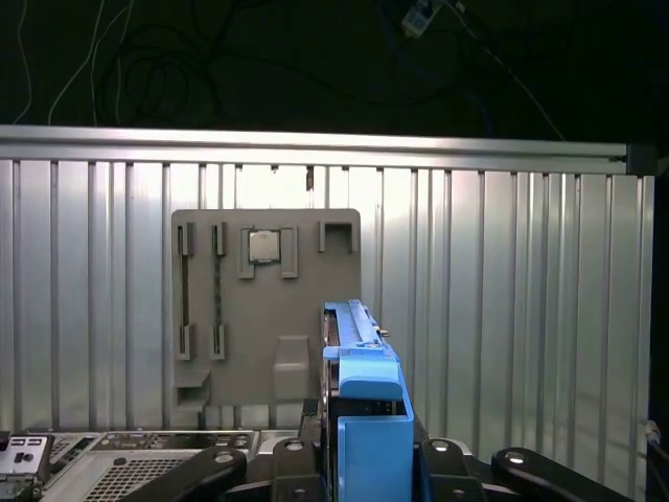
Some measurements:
Q: Please report the distance between the lens and the case @ (x=93, y=472). [meters]
A: 0.363 meters.
Q: distance camera the grey tray @ (x=210, y=315)
[meters]
A: 0.450 meters.
Q: Which is farther from the spot the photo was taken from, the small chip @ (x=263, y=245) or the disk @ (x=360, y=409)?
A: The small chip.
Q: Width of the small chip @ (x=263, y=245) please. [meters]
A: 0.032 meters.
